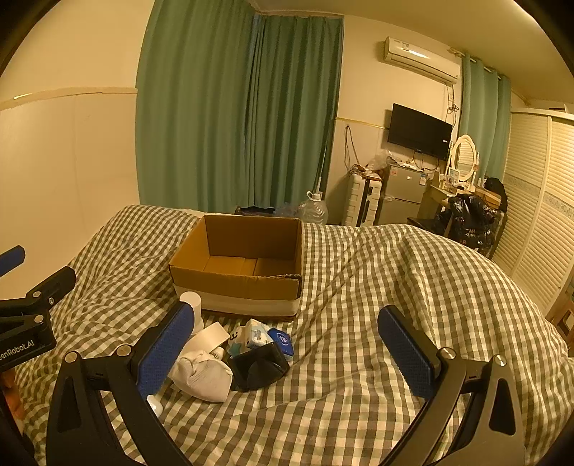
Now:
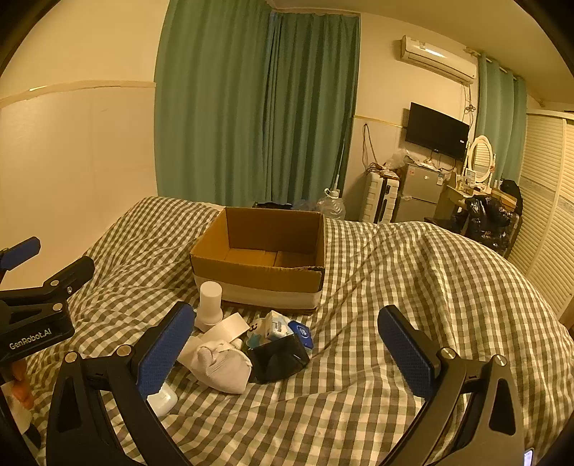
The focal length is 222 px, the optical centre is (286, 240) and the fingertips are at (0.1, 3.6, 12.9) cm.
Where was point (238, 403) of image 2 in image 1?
[220, 412]
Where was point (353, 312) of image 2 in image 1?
[333, 318]
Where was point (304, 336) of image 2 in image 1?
[284, 343]
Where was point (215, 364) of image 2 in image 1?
[196, 375]
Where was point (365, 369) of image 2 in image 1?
[345, 376]
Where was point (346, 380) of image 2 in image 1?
[326, 387]
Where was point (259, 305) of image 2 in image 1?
[239, 313]
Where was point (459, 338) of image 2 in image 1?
[441, 342]
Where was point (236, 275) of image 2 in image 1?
[215, 284]
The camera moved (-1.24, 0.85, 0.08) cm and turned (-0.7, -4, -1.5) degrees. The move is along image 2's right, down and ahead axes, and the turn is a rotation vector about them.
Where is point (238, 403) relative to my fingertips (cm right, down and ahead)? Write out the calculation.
In image 1: (220, 412)
Lens distortion: too large to triangulate
Depth ≈ 19.3 cm
Right of the camera ≈ -5.4 cm
Down from the camera ≈ 18.2 cm
From the fingertips = (right, down, depth) - fingertips = (-5.4, 18.2, 19.3) - (0.1, 3.6, 12.9) = (-5.5, 14.6, 6.4) cm
Between the fingers? no
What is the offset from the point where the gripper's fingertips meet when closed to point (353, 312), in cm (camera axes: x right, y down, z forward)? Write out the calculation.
In image 1: (333, 318)
Lens distortion: small
Corrected for the turn = (333, 318) rotated by (0.7, 4, 1.5) degrees = (347, 318)
Shift in x = 347 - 353 = -6 px, too small to triangulate
Depth ≈ 34.2 cm
Right of the camera ≈ 11.1 cm
Down from the camera ≈ 12.0 cm
From the fingertips = (right, down, depth) - fingertips = (11.1, 12.0, 34.2) - (0.1, 3.6, 12.9) = (11.0, 8.4, 21.3) cm
Between the fingers? no
